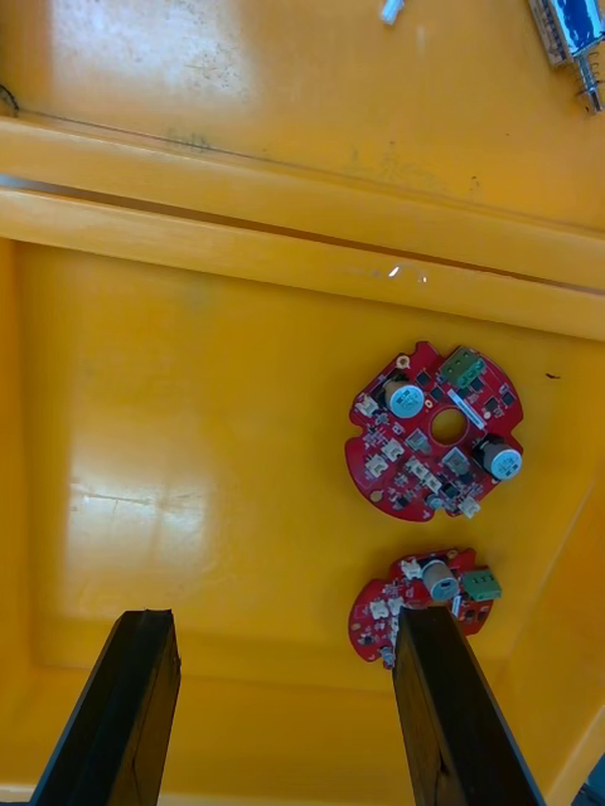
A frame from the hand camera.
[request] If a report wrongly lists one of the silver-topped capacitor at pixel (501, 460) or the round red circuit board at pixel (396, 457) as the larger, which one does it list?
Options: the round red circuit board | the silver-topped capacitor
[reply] the silver-topped capacitor
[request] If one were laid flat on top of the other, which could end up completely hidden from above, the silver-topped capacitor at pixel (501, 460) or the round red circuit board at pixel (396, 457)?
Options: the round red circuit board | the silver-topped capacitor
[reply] the silver-topped capacitor
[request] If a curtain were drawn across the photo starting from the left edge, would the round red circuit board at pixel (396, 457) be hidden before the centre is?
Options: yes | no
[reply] no
